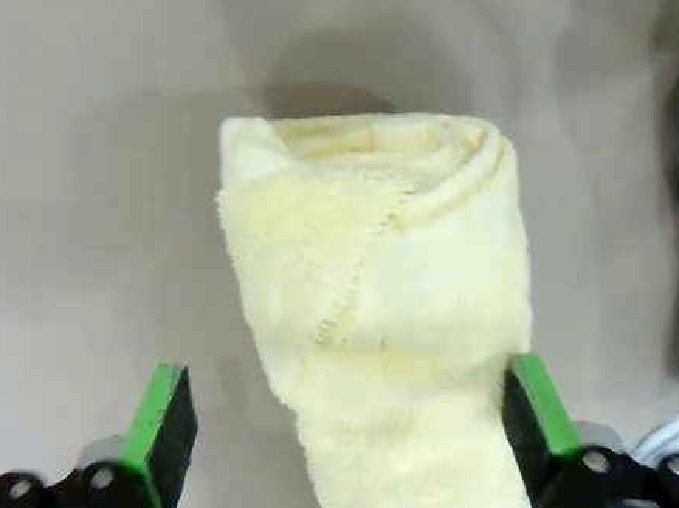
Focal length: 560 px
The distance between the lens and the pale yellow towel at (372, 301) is 0.125 m.
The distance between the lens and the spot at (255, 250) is 0.130 m.
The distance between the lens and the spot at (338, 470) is 0.149 m.
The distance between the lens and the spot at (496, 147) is 0.131 m.
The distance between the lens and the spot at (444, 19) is 0.169 m.
